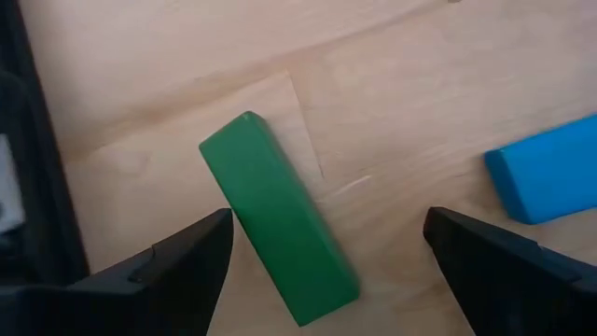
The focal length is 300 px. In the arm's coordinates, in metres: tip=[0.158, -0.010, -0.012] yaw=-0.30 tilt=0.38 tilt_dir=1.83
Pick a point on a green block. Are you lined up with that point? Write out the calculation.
Green block: at (281, 218)
Going straight down, the gripper lands at: (328, 224)
Offset right in the picture ~ -0.016 m
Offset up in the picture ~ 0.002 m
Picture right, in the arm's axes = (cos(yaw), sin(yaw)) = (cos(-0.30), sin(-0.30)) = (0.955, -0.296)
Picture up, in the arm's axes = (-sin(yaw), cos(yaw)) = (0.296, 0.955)
Move = offset right * picture right + offset up * picture up = -0.016 * (0.955, -0.296) + 0.002 * (0.296, 0.955) = (-0.015, 0.007) m
Target = tip + move = (0.158, -0.010) + (-0.015, 0.007) = (0.143, -0.003) m
Distance to move = sqrt((-0.015)**2 + 0.007**2) = 0.017 m
Lined up (within 0.02 m)? 0.017 < 0.02, so yes
